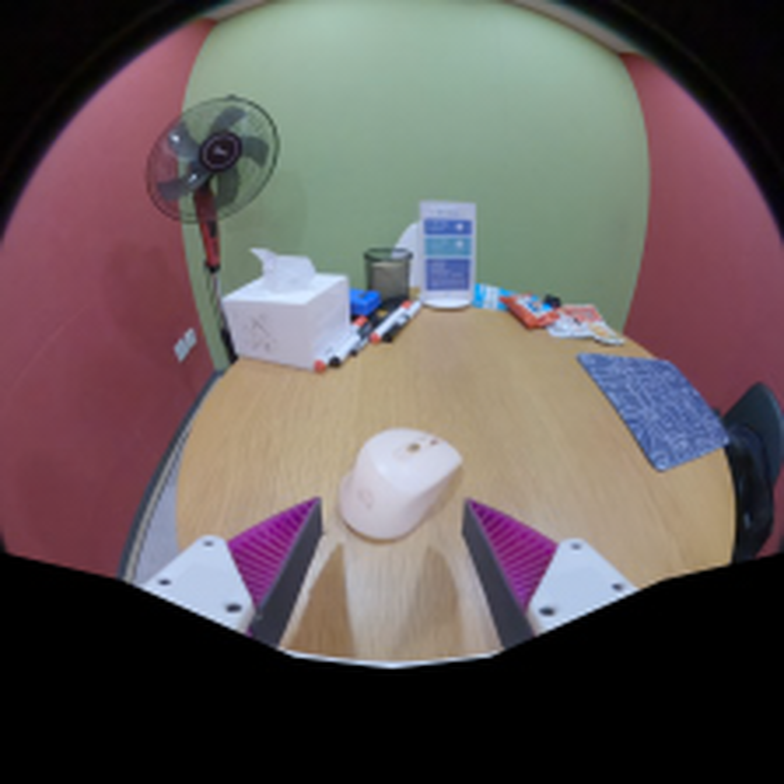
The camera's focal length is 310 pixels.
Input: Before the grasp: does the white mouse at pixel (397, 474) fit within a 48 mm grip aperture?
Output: no
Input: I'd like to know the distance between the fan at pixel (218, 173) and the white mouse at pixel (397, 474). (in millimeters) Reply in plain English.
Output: The Euclidean distance from the fan at pixel (218, 173) to the white mouse at pixel (397, 474) measures 938 mm.
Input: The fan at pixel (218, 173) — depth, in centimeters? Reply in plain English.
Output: Relative to the camera, the fan at pixel (218, 173) sits at a depth of 59.6 cm.
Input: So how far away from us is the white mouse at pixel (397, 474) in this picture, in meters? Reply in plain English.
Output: The white mouse at pixel (397, 474) is at a depth of 0.214 m.
